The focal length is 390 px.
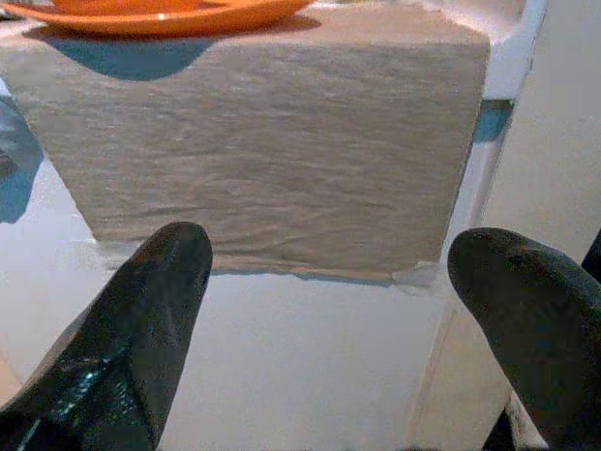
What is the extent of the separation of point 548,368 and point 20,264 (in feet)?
1.623

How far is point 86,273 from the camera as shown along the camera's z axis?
41.9 centimetres

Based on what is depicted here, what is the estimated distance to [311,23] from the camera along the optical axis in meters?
0.303

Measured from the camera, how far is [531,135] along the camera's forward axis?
0.894ft

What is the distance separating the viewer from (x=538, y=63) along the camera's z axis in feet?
0.803

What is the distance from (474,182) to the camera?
11.97 inches

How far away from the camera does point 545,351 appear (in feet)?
0.236

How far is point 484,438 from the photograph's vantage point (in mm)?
523

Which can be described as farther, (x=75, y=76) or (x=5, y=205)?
(x=5, y=205)

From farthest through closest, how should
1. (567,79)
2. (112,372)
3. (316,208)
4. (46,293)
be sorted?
(46,293) → (316,208) → (567,79) → (112,372)

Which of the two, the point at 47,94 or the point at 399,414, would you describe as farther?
the point at 399,414

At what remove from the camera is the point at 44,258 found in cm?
41.4

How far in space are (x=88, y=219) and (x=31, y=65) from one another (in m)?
0.142

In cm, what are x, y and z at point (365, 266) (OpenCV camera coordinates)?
(6.2, 3.8, 36.8)

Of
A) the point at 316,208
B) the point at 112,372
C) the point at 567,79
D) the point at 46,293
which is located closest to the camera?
the point at 112,372

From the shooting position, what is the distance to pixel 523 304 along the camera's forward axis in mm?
77

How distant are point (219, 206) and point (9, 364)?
0.441 meters

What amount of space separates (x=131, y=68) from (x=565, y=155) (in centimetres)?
31.4

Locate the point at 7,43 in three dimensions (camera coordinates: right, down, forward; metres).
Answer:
(-0.204, -0.127, 0.272)

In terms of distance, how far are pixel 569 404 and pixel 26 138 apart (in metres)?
0.386

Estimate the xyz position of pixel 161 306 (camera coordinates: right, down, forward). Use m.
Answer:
(-0.025, 0.014, 0.071)

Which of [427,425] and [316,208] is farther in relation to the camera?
[427,425]

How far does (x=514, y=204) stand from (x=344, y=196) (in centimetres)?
13.4
